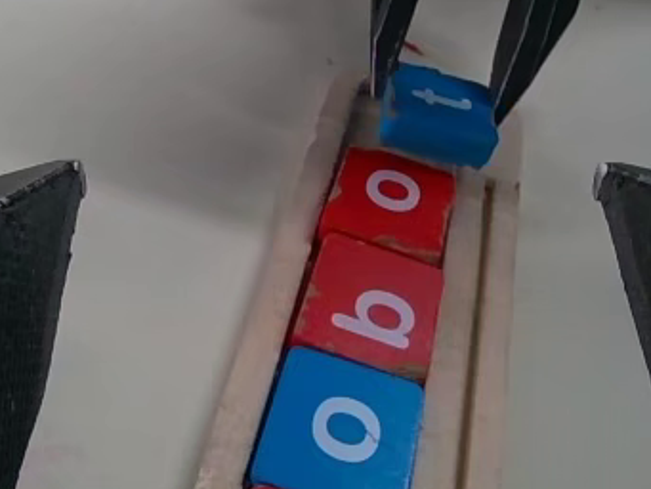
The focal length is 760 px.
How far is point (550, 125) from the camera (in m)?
0.227
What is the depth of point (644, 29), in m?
0.267
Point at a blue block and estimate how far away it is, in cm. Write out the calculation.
Pixel: (338, 438)
Edge pixels: (270, 411), (413, 458)
Span in the image = √((413 − 270)² + (458 − 411)²) = 151 px
Real span ≈ 2.9 cm
Depth = focal length × real span ÷ span in the image = 760 × 2.9 ÷ 151 = 14.6 cm
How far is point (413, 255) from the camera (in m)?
0.177
